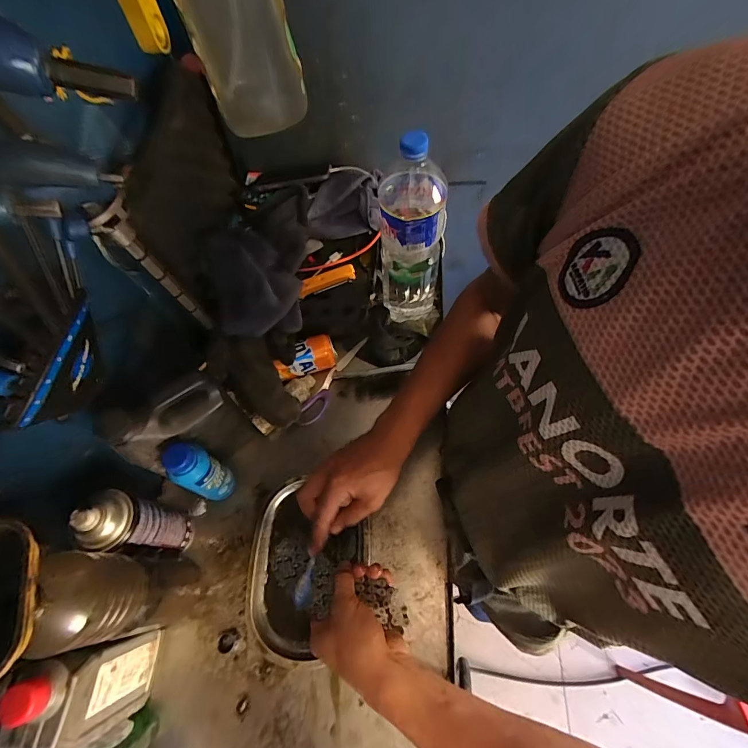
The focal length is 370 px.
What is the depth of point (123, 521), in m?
0.413
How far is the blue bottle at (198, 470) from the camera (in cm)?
48.3
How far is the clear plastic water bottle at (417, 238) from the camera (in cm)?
54.2
